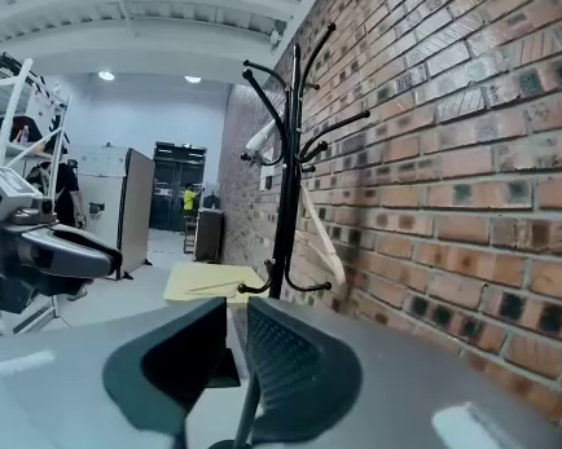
extra depth of point [166, 179] over point [289, 366] (metres) = 3.94
distance between point [166, 179] and point [247, 190] (metres) = 3.32
distance camera to point [247, 190] (metres) = 1.82
estimated 3D distance, point [108, 223] to point [168, 95] (metres) = 3.63
depth margin point [162, 271] over point [108, 223] (metres) = 0.77
depth reading for point [168, 95] (metres) = 3.50
est. distance point [325, 92] to point [162, 271] (metres) = 2.85
